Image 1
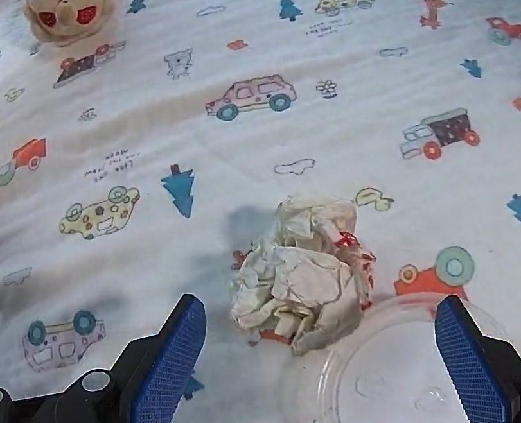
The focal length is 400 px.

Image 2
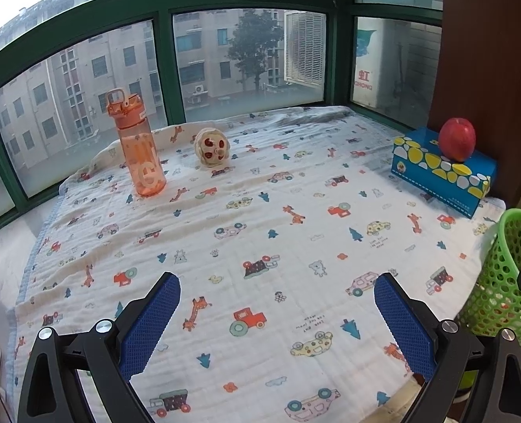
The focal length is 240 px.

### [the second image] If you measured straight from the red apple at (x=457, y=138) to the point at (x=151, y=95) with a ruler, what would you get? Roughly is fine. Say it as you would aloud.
seventy-seven centimetres

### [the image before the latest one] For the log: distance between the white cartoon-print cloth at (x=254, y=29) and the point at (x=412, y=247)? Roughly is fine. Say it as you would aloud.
nineteen centimetres

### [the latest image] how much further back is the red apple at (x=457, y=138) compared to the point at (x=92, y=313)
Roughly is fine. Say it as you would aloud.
four centimetres

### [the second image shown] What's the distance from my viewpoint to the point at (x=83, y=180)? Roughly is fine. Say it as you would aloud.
fifty-seven centimetres

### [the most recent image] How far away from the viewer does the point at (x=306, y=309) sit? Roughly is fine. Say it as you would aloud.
twenty-seven centimetres

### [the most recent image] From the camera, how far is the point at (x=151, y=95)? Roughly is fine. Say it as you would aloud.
sixty centimetres

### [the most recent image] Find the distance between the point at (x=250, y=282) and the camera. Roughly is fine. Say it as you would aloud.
thirty-one centimetres

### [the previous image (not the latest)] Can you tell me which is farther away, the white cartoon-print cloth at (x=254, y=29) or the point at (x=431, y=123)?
the white cartoon-print cloth at (x=254, y=29)

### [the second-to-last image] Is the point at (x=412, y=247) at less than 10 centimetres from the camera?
no

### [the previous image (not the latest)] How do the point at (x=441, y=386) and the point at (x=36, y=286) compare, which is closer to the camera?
the point at (x=441, y=386)

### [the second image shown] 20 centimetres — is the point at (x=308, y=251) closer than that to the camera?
no

